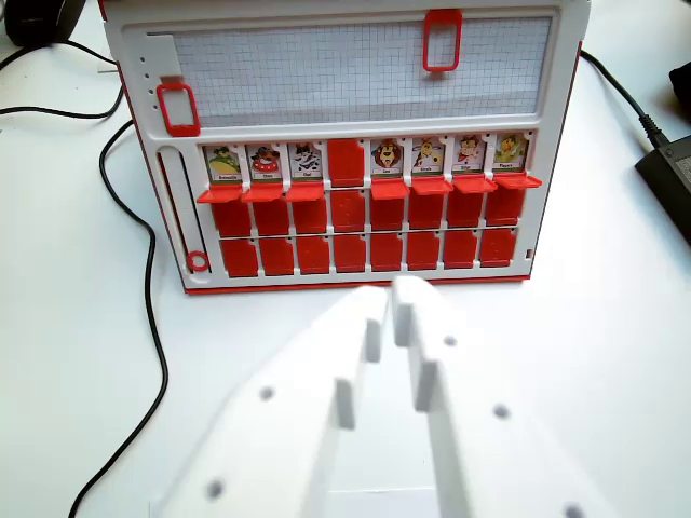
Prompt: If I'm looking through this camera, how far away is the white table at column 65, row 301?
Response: 327 millimetres

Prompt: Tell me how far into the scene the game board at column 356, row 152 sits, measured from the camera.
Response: 277 millimetres

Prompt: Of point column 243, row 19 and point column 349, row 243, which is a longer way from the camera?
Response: Point column 349, row 243

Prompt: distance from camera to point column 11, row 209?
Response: 359 millimetres

